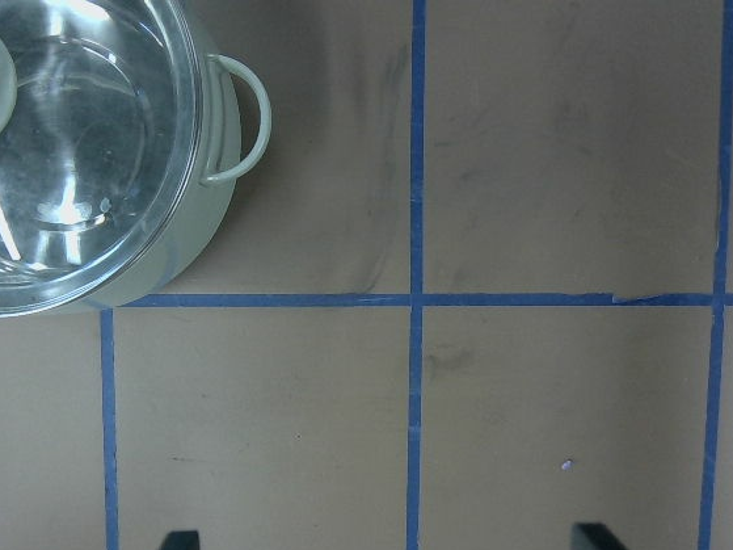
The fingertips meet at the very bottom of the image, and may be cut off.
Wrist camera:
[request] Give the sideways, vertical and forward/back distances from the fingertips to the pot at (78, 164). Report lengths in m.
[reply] left: 0.162 meters, then up: 0.127 meters, then forward: 0.204 meters
